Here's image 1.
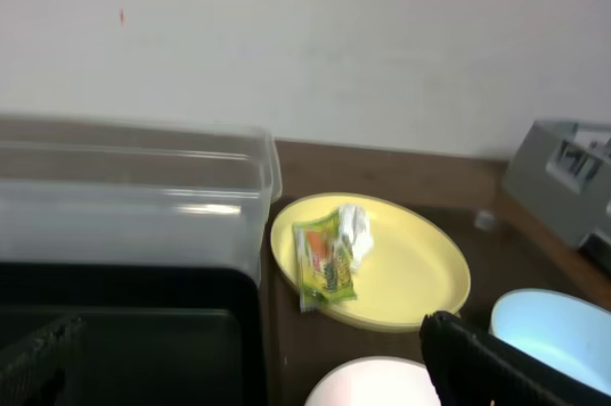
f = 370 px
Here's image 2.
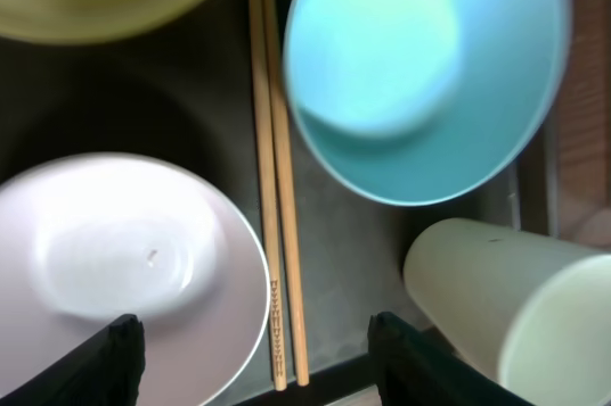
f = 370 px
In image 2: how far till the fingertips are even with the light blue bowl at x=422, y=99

About 12.8 cm.

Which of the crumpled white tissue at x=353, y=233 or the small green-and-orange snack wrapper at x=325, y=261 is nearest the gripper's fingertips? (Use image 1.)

The closer one is the small green-and-orange snack wrapper.

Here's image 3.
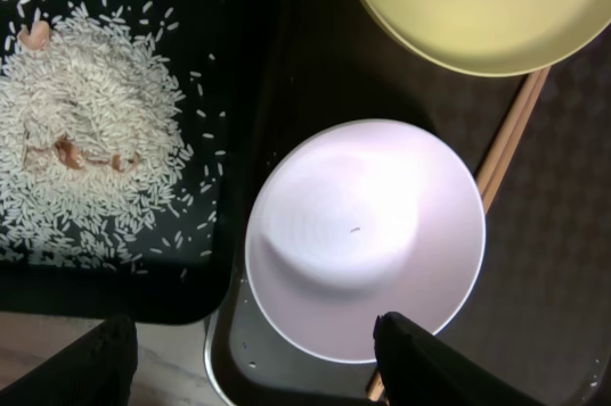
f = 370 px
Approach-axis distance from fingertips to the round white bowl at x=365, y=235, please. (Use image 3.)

12.0 cm or so.

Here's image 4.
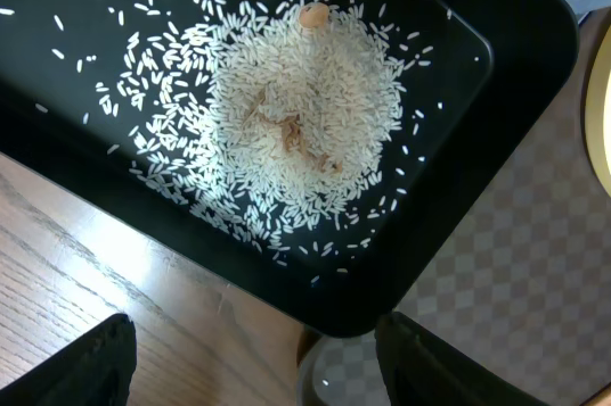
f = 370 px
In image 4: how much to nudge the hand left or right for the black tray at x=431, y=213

9.7 cm to the right, approximately.

